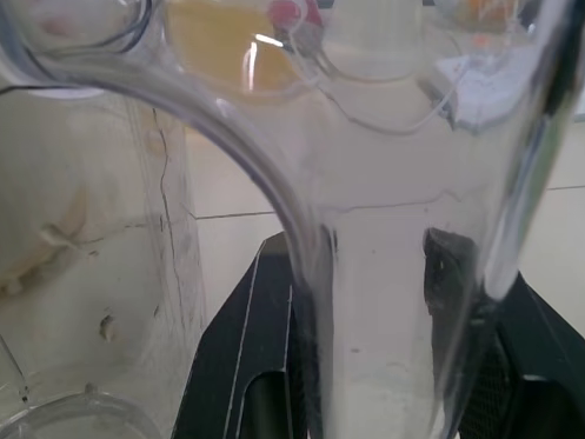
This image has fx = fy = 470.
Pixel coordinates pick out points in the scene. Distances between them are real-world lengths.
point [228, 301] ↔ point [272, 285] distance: 0.7 cm
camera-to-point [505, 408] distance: 6.5 cm
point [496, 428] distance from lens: 6.6 cm
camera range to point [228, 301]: 6.9 cm
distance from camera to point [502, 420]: 6.5 cm
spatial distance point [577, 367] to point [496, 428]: 1.4 cm
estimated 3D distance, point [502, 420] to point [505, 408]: 0.2 cm
